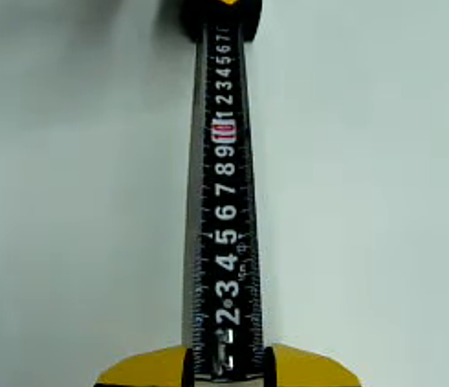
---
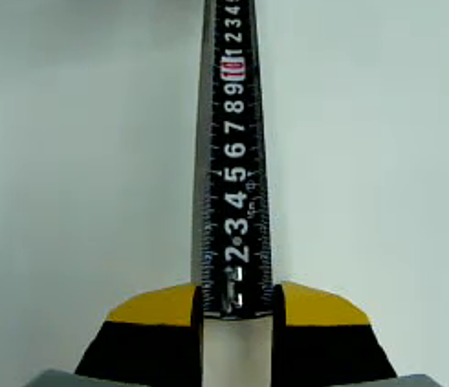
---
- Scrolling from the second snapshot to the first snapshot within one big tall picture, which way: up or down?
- Up
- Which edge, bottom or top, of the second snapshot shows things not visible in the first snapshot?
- Bottom
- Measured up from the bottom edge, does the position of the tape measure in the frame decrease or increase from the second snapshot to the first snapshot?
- Decrease
